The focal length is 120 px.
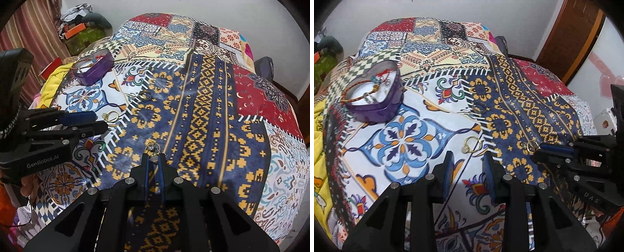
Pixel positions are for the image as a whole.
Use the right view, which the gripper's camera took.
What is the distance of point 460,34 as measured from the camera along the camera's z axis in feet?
1.607

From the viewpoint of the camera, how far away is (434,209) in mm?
85

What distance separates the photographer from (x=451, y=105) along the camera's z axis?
0.545ft

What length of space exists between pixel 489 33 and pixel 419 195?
83.1 centimetres

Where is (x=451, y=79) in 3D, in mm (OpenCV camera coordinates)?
(-28, -71, 176)

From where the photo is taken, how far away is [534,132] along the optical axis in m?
0.167

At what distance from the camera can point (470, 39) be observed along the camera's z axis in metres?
0.512

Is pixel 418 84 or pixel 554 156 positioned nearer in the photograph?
pixel 554 156

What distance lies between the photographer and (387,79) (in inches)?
4.97

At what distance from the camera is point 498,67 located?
22.0 centimetres

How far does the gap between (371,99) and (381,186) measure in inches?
3.79

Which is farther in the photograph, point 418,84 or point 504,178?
point 418,84

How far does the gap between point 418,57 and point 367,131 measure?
0.154m

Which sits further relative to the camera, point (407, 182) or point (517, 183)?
point (407, 182)

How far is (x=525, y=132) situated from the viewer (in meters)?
0.171

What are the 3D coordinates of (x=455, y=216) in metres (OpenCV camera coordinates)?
(-0.013, 0.083, 0.085)

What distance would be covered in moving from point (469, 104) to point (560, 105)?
0.560 feet
